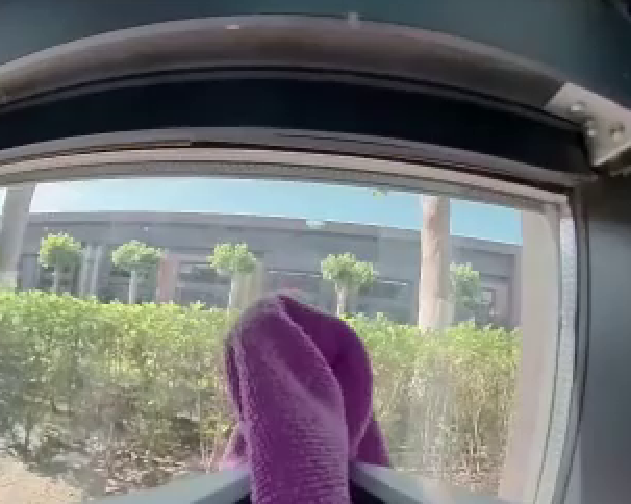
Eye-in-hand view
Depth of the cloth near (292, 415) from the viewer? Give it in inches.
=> roughly 2.6 inches
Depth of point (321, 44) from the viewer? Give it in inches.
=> roughly 5.2 inches
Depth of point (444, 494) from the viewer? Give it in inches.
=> roughly 2.5 inches
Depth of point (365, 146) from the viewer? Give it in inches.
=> roughly 6.0 inches
